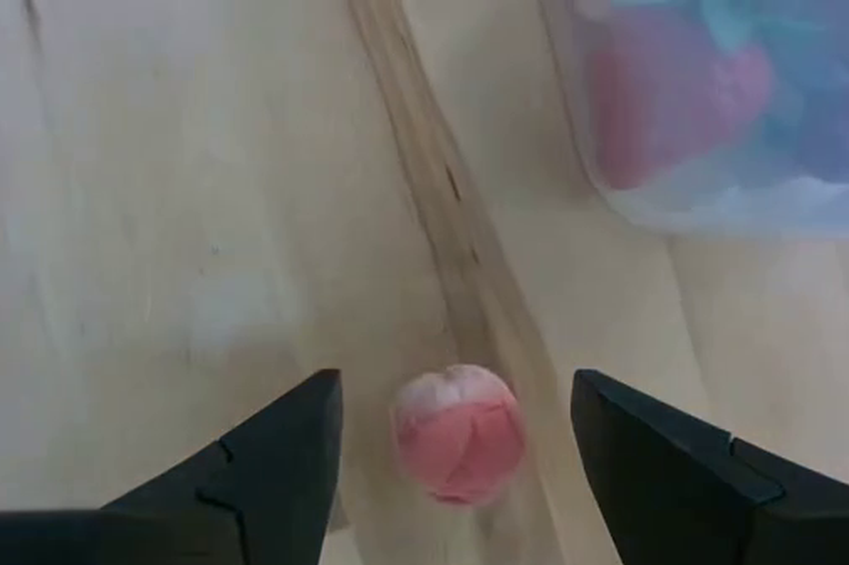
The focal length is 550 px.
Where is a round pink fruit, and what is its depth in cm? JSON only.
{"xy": [458, 435], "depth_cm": 10.3}
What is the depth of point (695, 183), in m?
0.116
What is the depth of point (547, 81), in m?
0.125
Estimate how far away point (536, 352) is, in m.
0.125
